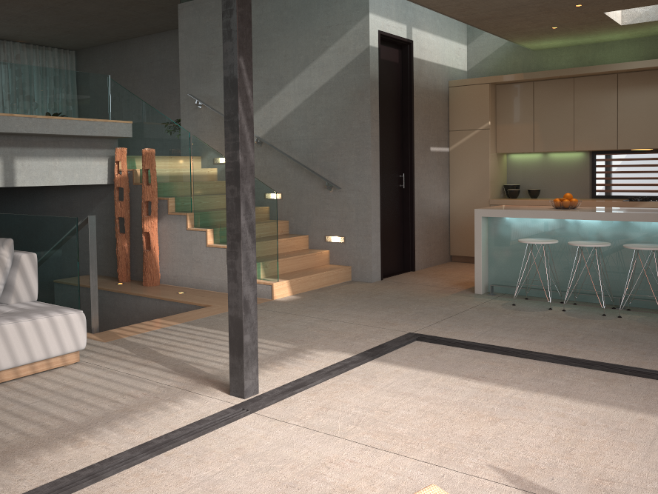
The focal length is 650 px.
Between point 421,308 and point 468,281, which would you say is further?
point 468,281

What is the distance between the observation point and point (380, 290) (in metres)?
7.26

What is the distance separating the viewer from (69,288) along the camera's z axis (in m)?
5.41

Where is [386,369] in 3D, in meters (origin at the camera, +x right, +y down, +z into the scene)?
(0.39, 0.82, 4.48)

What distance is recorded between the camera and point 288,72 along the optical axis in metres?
8.20

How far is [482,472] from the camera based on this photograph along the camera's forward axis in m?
2.99

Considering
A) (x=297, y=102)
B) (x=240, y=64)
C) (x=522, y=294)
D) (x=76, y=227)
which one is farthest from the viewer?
(x=297, y=102)

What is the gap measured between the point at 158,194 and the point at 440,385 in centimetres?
488

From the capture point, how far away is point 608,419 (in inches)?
141

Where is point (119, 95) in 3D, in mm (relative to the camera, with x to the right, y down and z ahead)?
(-2664, -1927, 8168)

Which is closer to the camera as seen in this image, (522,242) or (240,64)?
(240,64)

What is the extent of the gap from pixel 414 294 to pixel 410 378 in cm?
276

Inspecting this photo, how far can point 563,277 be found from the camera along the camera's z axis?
6.61 metres

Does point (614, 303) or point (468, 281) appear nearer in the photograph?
point (614, 303)

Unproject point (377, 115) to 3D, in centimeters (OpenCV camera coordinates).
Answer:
(57, -155, 766)

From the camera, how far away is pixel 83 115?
7622 mm

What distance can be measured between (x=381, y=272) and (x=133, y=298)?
2.88 meters

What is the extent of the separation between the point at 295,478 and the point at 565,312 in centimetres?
391

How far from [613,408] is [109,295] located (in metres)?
5.65

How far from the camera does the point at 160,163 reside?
25.6ft

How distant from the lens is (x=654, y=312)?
6.03 m

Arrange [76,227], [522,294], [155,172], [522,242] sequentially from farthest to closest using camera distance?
[155,172] > [522,294] > [522,242] > [76,227]

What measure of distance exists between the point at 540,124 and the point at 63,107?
6009 millimetres
